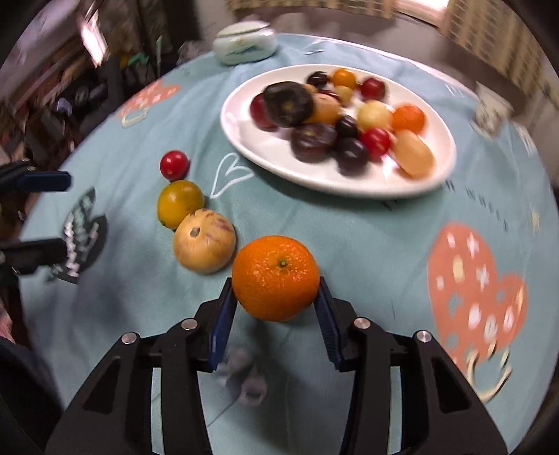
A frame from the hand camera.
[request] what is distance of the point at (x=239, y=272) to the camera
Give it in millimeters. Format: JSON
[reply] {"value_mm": 101}
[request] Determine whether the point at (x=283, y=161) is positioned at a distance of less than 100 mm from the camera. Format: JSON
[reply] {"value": false}
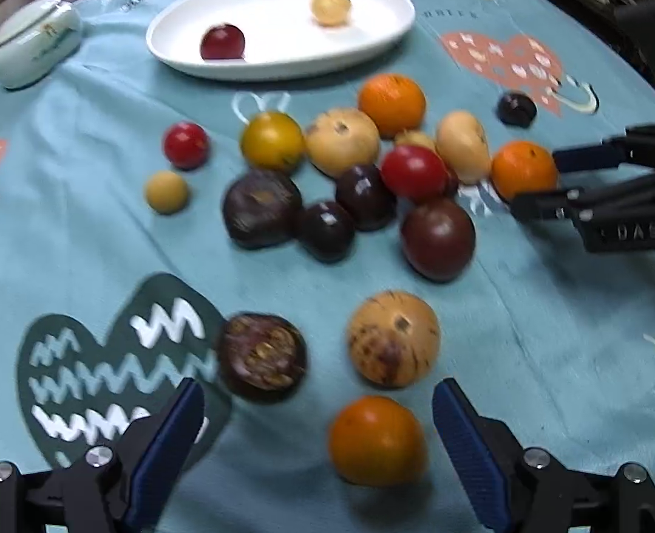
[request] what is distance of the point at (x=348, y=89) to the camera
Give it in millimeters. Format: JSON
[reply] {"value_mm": 261}
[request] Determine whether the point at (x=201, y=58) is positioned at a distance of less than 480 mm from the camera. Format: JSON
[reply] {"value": true}
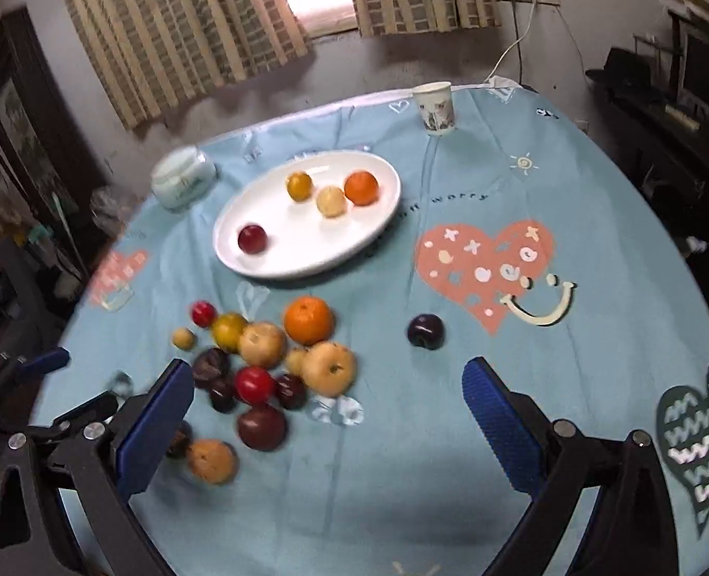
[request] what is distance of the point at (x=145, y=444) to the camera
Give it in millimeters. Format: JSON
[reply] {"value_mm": 67}
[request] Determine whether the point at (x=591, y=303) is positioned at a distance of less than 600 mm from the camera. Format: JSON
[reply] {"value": true}
